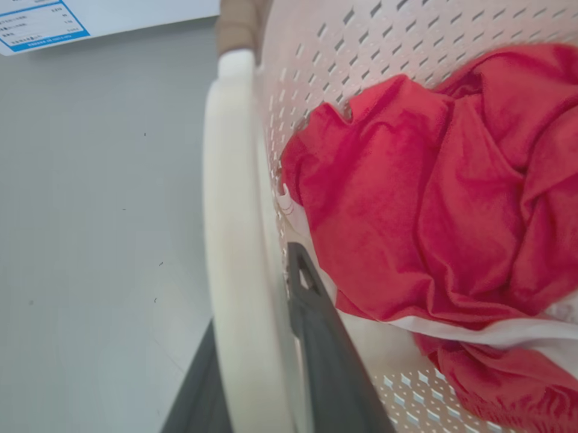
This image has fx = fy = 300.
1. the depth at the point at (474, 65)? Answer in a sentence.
Relative to the camera, the point at (474, 65) sits at a depth of 16.7 centimeters.
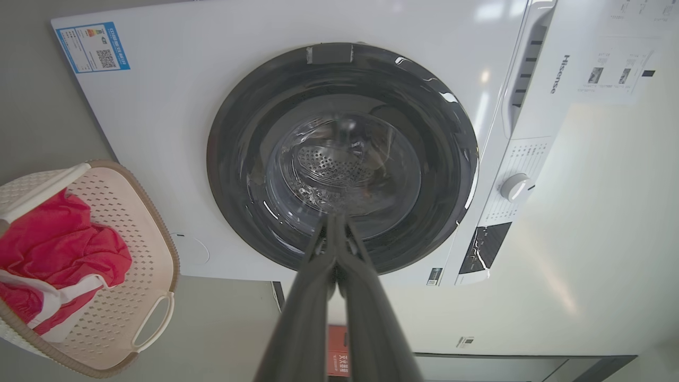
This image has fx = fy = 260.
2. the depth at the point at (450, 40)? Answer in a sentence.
Relative to the camera, the point at (450, 40) sits at a depth of 39.2 centimeters.
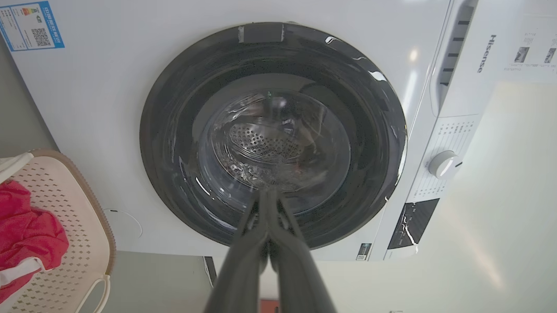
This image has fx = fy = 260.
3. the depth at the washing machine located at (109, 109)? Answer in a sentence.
Relative to the camera, the washing machine located at (109, 109) sits at a depth of 49.5 centimeters.
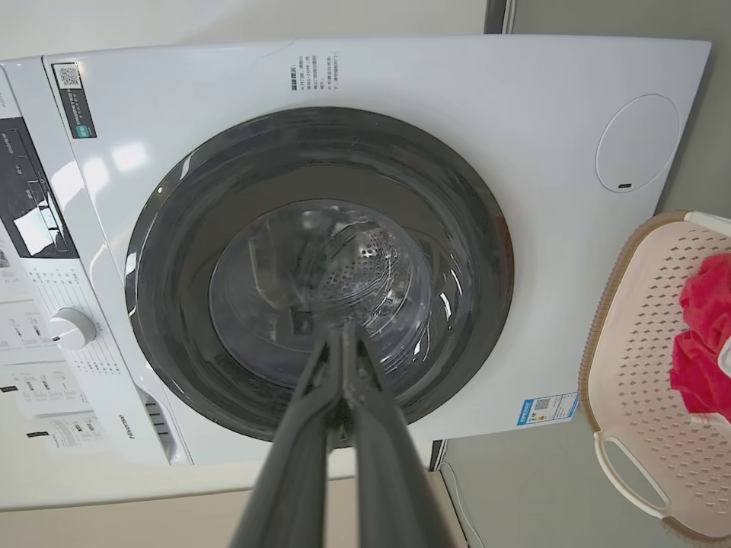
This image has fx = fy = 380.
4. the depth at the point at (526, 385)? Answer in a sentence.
Relative to the camera, the point at (526, 385) sits at a depth of 68.3 centimeters.
